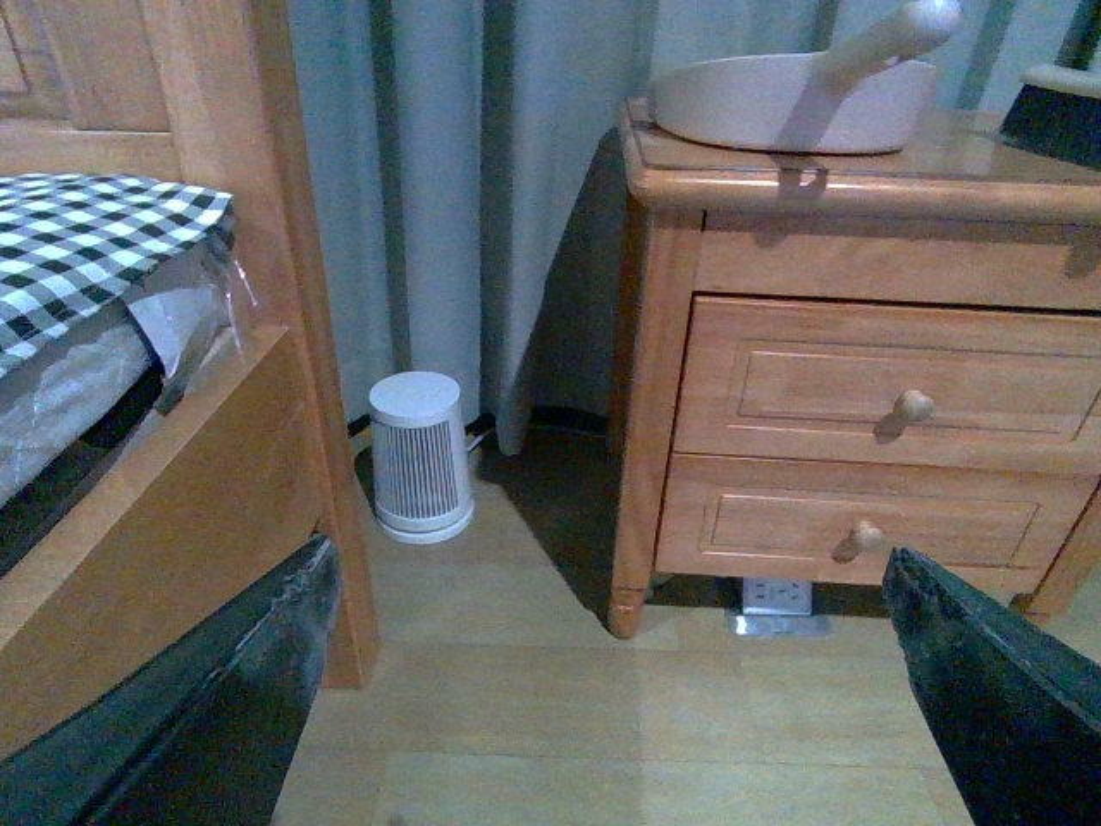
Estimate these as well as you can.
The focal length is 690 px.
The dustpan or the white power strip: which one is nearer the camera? dustpan
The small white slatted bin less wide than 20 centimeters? yes
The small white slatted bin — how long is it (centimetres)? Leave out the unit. 22.6
